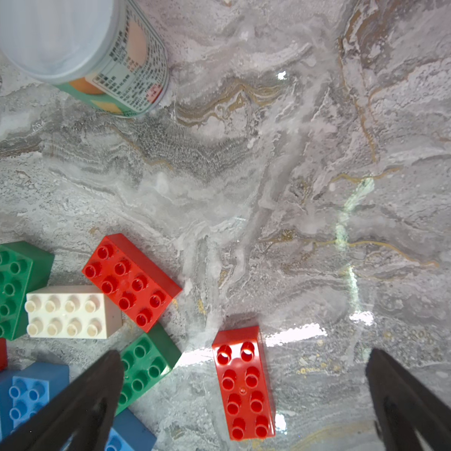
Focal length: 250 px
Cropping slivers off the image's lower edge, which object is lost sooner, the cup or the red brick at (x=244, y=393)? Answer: the red brick
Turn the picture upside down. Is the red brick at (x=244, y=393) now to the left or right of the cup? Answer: left
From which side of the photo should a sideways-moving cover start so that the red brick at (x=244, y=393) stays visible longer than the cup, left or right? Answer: left
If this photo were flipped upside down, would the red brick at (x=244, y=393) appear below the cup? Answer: no
